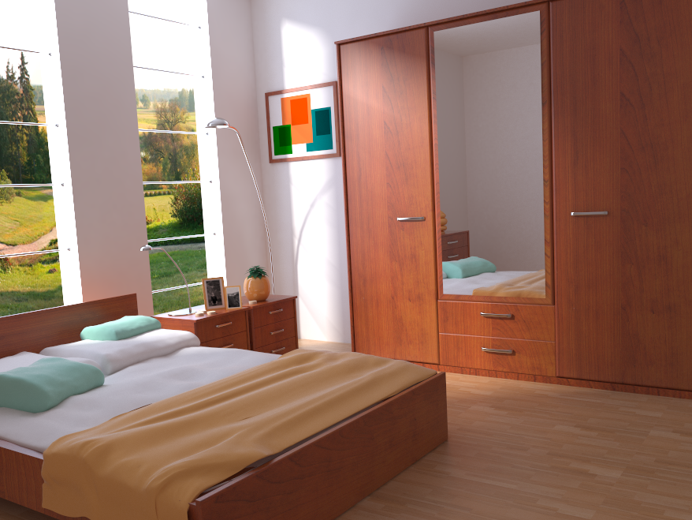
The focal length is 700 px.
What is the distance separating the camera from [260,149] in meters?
5.31

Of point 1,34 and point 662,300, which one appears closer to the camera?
point 662,300

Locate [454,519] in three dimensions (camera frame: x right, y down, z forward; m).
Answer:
(0.35, 0.84, 2.26)

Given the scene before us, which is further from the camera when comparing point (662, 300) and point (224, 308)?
point (224, 308)

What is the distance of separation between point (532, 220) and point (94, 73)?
8.66 ft

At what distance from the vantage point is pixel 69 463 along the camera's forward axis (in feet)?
6.90

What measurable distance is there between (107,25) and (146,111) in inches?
93.5

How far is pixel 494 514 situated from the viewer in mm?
2276

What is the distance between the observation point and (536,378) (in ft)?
12.4

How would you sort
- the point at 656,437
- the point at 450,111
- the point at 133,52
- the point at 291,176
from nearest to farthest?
the point at 656,437
the point at 450,111
the point at 291,176
the point at 133,52

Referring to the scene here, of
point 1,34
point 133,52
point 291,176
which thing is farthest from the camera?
point 133,52

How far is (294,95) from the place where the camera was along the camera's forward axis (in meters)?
5.07

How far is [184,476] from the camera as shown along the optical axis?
191 centimetres

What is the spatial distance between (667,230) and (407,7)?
2.18 metres

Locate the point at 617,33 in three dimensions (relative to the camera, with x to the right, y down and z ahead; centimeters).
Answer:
(130, -108, 339)

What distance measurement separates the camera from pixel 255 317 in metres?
4.24

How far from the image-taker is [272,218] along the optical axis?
17.4 feet

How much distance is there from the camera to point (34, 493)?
7.34 ft

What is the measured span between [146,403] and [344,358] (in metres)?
0.88

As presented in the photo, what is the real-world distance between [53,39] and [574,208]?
118 inches

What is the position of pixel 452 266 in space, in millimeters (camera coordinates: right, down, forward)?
(609, 37, 4001)

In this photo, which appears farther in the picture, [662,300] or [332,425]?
[662,300]

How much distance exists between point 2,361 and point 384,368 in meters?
1.75
